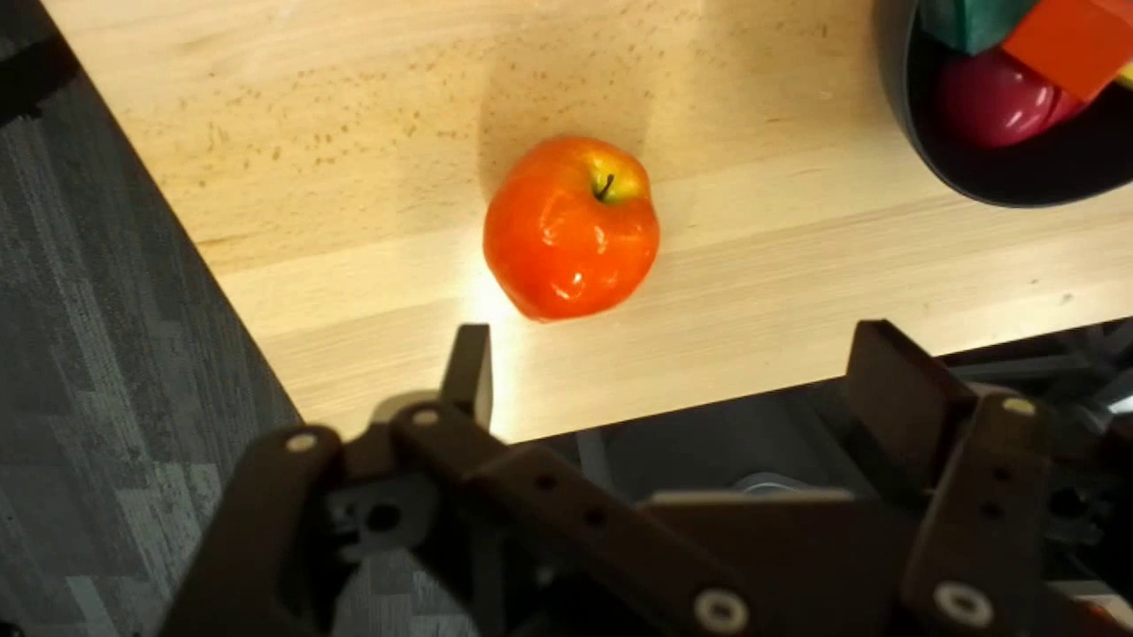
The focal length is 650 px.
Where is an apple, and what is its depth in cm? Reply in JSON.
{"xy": [572, 231], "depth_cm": 25.1}
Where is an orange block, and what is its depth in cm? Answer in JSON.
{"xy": [1072, 38], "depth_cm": 23.3}
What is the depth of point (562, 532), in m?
0.08
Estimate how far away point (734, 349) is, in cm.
40.0
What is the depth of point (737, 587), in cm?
6.8
